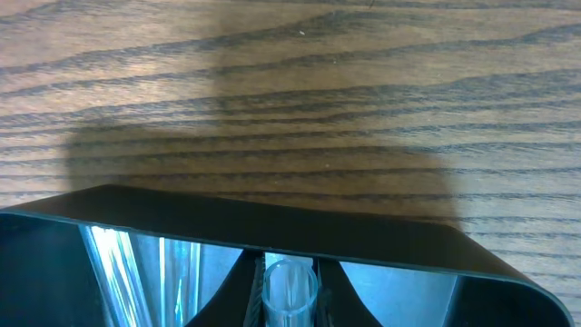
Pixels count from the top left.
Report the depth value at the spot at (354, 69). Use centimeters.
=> 10.9
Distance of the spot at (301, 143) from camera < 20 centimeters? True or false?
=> true
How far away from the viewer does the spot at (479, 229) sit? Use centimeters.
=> 11.9
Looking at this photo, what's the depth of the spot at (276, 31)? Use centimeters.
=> 10.7
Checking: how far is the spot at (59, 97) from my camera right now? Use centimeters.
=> 12.5
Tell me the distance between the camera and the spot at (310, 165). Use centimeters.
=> 11.9
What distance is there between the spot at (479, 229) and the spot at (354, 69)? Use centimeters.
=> 8.1
